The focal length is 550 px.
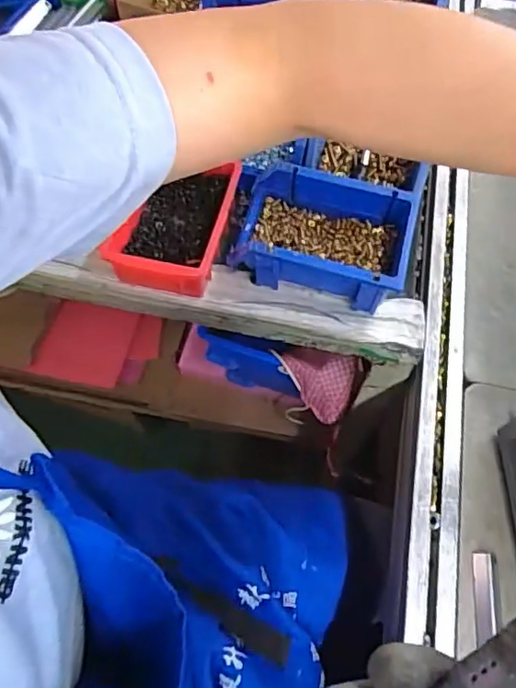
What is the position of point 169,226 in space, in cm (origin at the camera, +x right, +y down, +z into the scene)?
(-8.8, -11.9, 54.9)

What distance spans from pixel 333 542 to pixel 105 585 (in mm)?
325

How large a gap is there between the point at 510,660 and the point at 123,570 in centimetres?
18.2

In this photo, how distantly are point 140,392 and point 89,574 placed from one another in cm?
58.1

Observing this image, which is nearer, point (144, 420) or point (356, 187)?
point (356, 187)

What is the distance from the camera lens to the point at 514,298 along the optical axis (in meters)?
0.56

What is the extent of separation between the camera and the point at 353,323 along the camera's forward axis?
521 mm

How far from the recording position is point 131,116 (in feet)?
0.69

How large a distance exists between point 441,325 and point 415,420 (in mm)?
109

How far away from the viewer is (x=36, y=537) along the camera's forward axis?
27.9cm

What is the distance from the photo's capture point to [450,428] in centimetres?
51.6

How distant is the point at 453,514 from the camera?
48.8cm

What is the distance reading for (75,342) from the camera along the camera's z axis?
2.986 ft

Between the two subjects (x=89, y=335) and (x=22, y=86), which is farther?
(x=89, y=335)

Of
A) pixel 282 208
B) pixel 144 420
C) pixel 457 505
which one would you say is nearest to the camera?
pixel 457 505

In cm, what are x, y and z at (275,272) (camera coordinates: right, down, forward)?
(1.8, -7.1, 53.5)

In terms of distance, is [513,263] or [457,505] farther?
[513,263]

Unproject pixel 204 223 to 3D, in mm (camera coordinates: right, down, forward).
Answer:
(-53, -122, 546)

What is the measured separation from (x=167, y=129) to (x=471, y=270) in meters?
0.45

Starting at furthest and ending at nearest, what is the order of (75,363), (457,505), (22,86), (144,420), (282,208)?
(144,420)
(75,363)
(282,208)
(457,505)
(22,86)

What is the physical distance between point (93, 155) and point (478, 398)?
1.425 feet

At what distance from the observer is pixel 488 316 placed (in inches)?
21.86

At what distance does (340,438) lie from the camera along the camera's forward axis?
0.85 m
